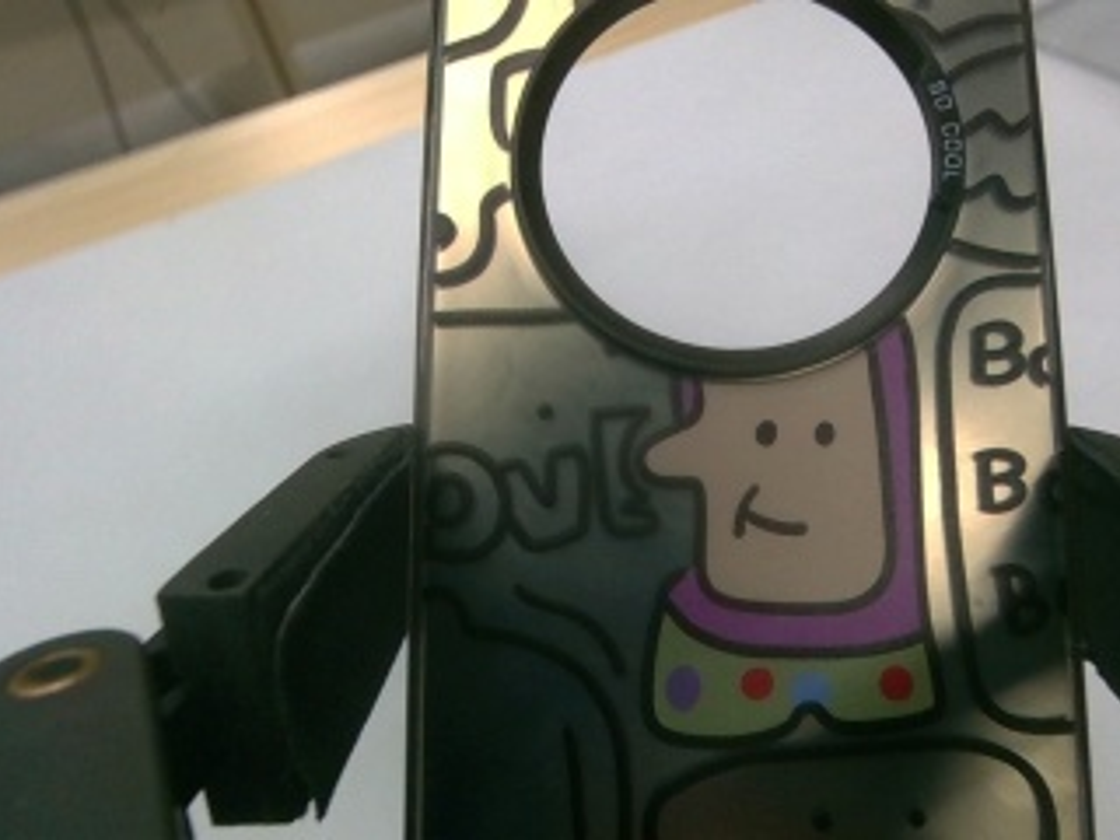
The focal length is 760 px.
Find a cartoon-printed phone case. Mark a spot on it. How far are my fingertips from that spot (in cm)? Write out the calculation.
Where the fingertips would meet: at (723, 471), depth ≈ 11.4 cm
Cartoon-printed phone case: at (743, 652), depth ≈ 8.2 cm
Ahead = object depth - fingertip depth = 8.2 - 11.4 = -3.2 cm
Right of the fingertips ≈ 0.0 cm
Down from the fingertips ≈ 1.8 cm
Straight-line distance = √(ahead² + right² + down²) = √((-3.2)² + 0.0² + 1.8²) = 3.7 cm
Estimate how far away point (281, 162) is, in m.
0.351
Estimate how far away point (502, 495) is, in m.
0.083
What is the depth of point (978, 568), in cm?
8.4
